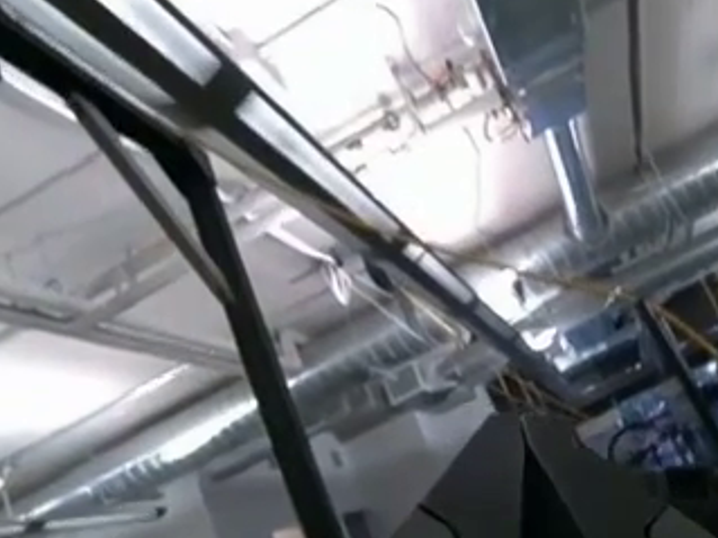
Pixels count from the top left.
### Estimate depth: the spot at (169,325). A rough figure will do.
about 4.6 meters

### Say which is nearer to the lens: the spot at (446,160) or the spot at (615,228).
the spot at (446,160)

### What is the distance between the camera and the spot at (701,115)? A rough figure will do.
about 4.2 meters

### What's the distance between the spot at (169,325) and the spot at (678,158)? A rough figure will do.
about 3.3 meters

